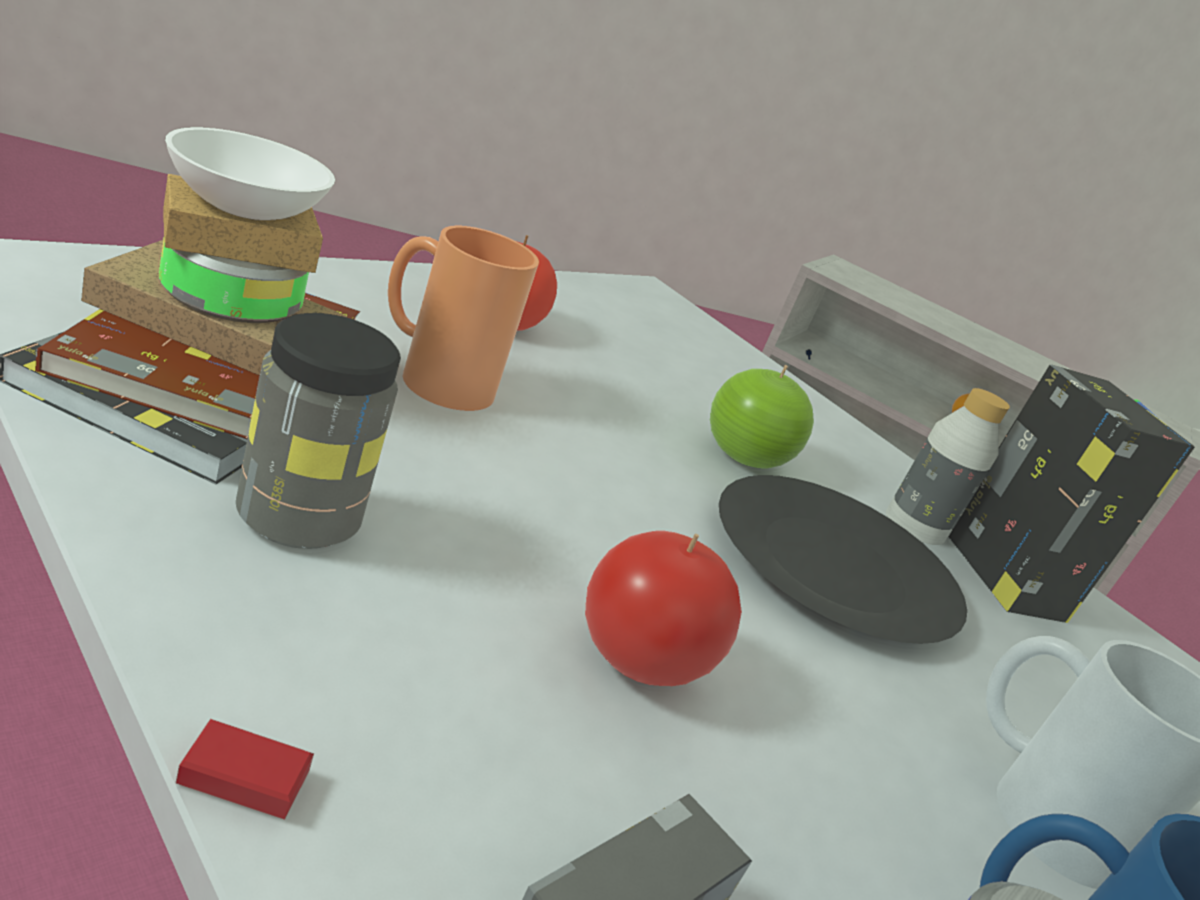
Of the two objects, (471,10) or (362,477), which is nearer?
(362,477)

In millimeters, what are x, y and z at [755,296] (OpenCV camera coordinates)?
(630, -622, 3940)

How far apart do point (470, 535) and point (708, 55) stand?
318.2cm

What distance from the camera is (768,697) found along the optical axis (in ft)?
1.756

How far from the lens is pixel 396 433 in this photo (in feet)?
2.106

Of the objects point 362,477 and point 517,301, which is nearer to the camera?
point 362,477

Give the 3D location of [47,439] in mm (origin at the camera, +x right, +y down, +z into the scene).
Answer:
(-294, -6, 517)

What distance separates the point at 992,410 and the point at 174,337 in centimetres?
56.8

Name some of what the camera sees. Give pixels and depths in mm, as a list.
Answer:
- jar (317,430): 469 mm
- block (245,768): 370 mm

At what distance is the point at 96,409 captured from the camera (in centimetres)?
53.7

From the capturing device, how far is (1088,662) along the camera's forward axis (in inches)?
19.88

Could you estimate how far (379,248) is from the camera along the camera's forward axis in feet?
10.686

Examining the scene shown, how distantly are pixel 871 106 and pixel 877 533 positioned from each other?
10.764 ft

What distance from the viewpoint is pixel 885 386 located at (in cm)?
175.8

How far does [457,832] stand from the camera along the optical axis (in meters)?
0.393

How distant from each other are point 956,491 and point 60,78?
10.395 feet

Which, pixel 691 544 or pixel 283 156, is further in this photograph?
pixel 283 156

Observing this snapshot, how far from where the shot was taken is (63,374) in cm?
53.8
